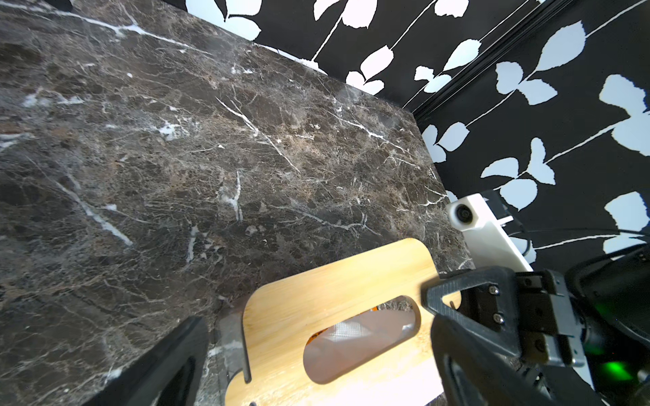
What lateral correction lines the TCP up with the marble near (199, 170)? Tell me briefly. 15.5 centimetres to the left, roughly.
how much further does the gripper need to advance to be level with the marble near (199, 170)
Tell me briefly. 21.7 centimetres in the pointing direction.
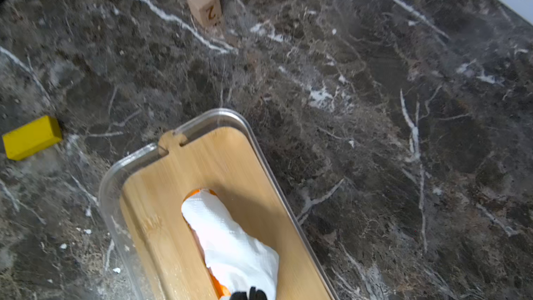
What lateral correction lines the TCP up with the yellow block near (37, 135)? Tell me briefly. 24.6 centimetres to the left, roughly.
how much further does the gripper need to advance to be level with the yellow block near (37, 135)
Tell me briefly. 19.9 centimetres in the pointing direction.
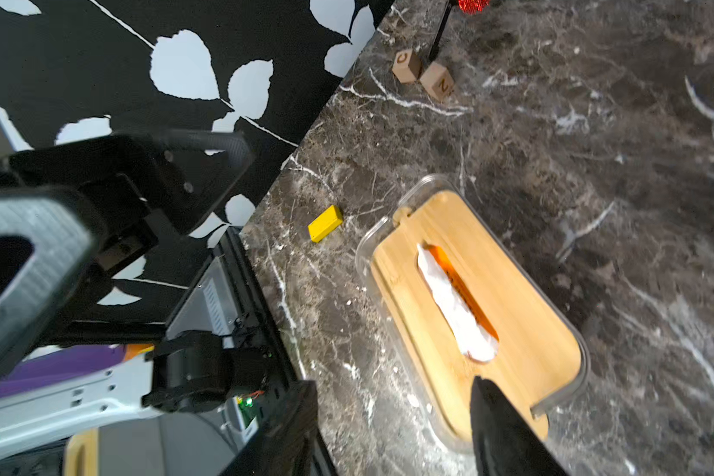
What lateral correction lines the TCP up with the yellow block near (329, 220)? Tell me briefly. 9.9 centimetres to the left, roughly.
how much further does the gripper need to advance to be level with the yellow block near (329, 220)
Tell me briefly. 34.6 centimetres in the pointing direction.
